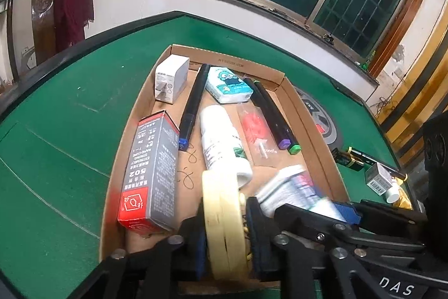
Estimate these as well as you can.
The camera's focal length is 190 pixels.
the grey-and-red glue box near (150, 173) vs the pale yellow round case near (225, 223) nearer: The pale yellow round case.
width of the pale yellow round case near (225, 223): 0.018 m.
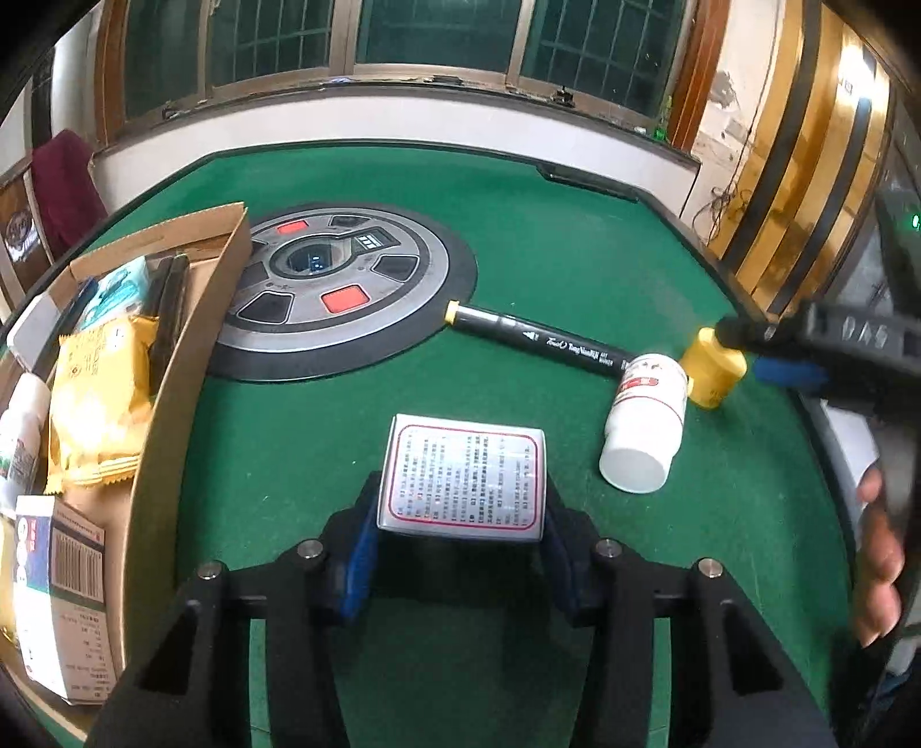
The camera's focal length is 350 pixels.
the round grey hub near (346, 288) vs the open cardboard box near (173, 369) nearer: The open cardboard box.
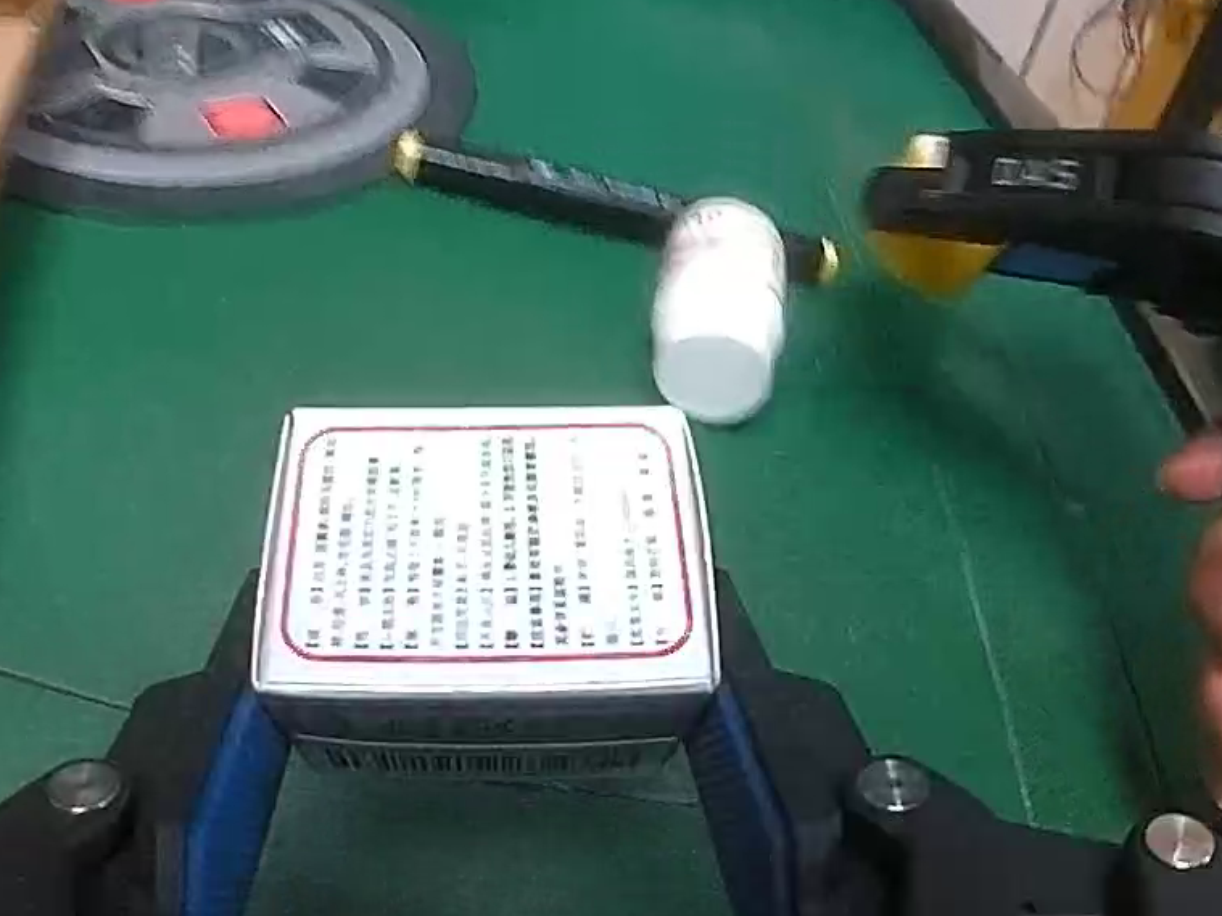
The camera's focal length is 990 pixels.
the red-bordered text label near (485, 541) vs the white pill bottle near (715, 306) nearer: The red-bordered text label.
